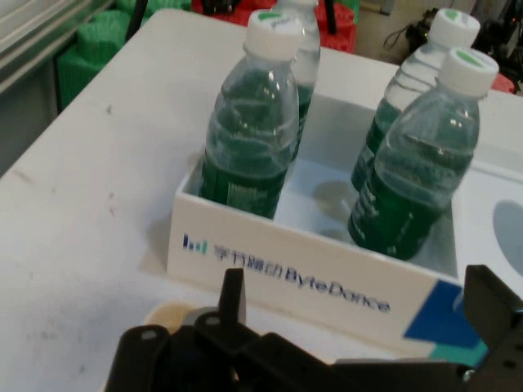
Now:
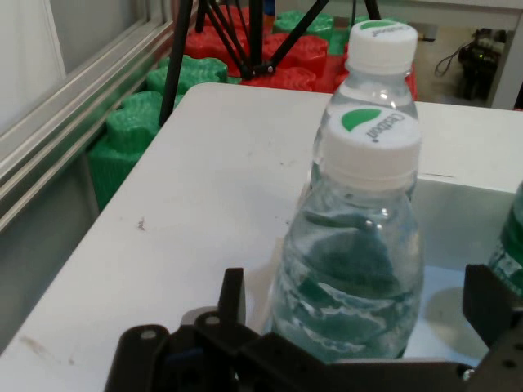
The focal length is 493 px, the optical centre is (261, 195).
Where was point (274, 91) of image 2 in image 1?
[230, 25]
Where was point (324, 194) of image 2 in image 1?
[244, 62]
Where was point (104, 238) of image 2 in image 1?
[78, 113]
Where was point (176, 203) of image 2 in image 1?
[139, 98]
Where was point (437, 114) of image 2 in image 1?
[359, 65]
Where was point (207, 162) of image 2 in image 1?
[166, 72]
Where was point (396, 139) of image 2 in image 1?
[285, 29]
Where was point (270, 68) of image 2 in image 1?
[229, 7]
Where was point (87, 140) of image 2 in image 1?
[59, 45]
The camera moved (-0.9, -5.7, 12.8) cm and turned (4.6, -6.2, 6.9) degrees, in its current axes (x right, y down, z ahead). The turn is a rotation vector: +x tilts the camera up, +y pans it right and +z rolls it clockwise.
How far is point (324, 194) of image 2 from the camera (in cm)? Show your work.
Same point in image 1: (244, 62)
Lens distortion: small
Without the rotation = (244, 62) rotated by (-4.6, 6.2, -6.9) degrees = (284, 103)
Disparity in y = 103 - 194 = -91 px
Pixels from centre = 103 - 195 = -92 px
Depth = (focal length × move down - pixels from centre × move ahead) / disparity = (493 × (-5.7) - (-92) × 12.8) / (-91) = (-2810.1 - (-1177.6)) / (-91) = -1632.5 / (-91) = 17.9 cm
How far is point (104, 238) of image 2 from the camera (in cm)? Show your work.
Same point in image 1: (78, 113)
Lens distortion: small
Without the rotation = (78, 113) rotated by (-4.6, 6.2, -6.9) degrees = (132, 174)
Disparity in y = 174 - 238 = -64 px
Pixels from centre = 174 - 195 = -21 px
Depth = (focal length × move down - pixels from centre × move ahead) / disparity = (493 × (-5.7) - (-21) × 12.8) / (-64) = (-2810.1 - (-268.8)) / (-64) = -2541.3 / (-64) = 39.7 cm
